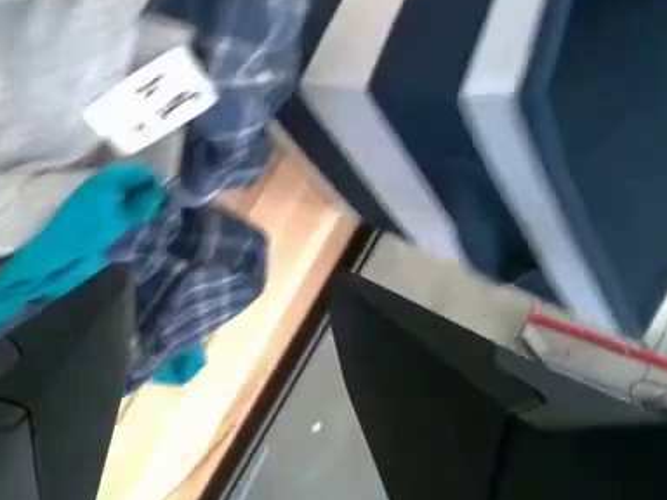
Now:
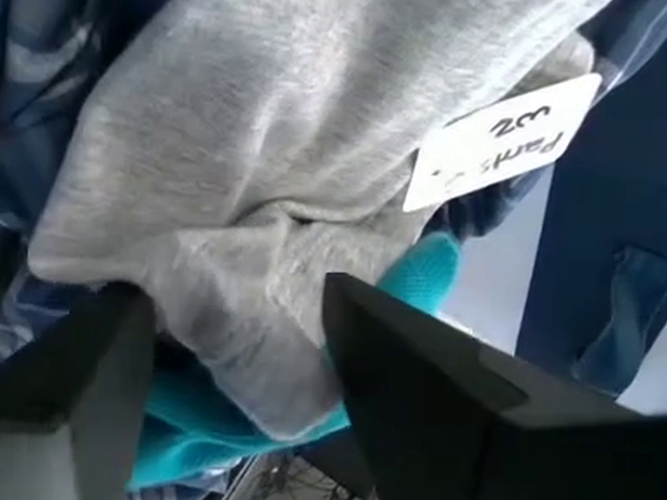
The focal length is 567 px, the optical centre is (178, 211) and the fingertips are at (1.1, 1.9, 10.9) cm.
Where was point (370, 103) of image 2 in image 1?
[14, 101]
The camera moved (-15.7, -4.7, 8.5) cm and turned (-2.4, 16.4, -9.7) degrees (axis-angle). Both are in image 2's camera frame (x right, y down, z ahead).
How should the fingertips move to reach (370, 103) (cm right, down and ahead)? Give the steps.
Match in image 1: (14, 101)
Lens distortion: small
With the camera's turn undone = (14, 101) rotated by (2.4, -16.4, 9.7) degrees = (-158, 15)
Parallax in x = -158 - 370 = -528 px
Pixels from centre = -158 - 178 = -336 px
Depth = (focal length * move right - pixels from centre * move ahead) / parallax = (567 * (-15.7) - (-336) * 8.5) / (-528) = (-8901.9 - (-2856)) / (-528) = -6045.9 / (-528) = 11.5 cm
Right of the camera = (x - centre x) * depth / focal length = (370 - 178) * 11.5 / 567 = 3.9 cm
Down from the camera = (y - centre y) * depth / focal length = (103 - 211) * 11.5 / 567 = -2.2 cm
Offset = (right, down, depth) - fingertips = (3.9, -2.2, 11.5) - (1.1, 1.9, 10.9) = (2.8, -4.1, 0.6) cm
Would closing now pinch that exact spot? no
